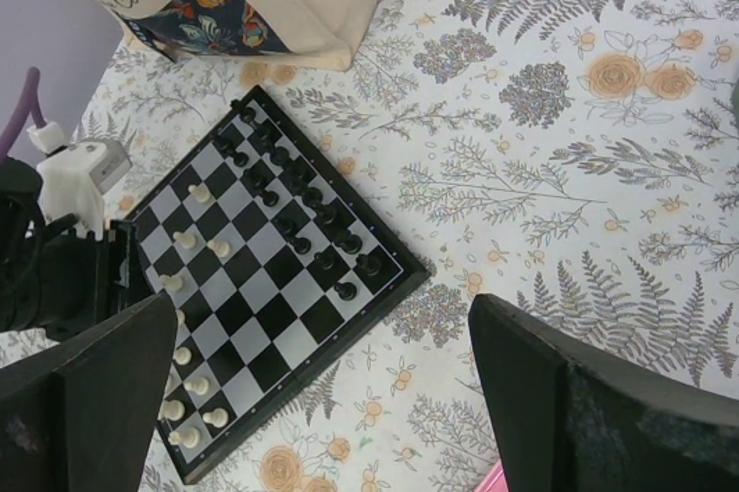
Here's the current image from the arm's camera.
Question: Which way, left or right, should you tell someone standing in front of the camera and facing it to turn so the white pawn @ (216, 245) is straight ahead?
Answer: right

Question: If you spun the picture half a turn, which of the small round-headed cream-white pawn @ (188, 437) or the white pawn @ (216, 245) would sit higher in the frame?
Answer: the small round-headed cream-white pawn

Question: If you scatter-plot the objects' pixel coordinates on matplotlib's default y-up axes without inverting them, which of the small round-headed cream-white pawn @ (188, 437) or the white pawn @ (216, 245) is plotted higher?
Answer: the small round-headed cream-white pawn

